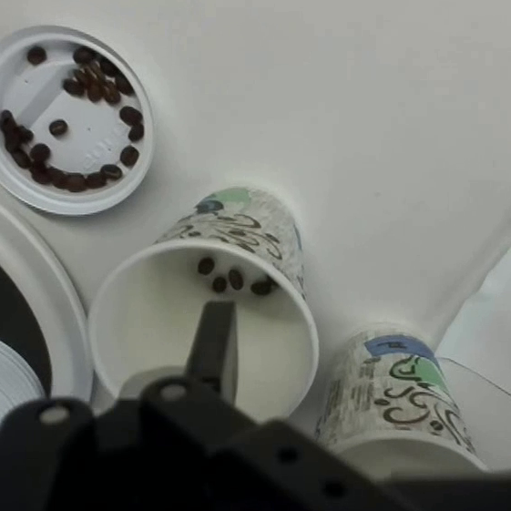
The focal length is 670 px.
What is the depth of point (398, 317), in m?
0.37
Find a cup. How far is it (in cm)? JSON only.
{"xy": [238, 236], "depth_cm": 26.0}
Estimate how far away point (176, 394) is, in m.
0.11
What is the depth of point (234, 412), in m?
0.11
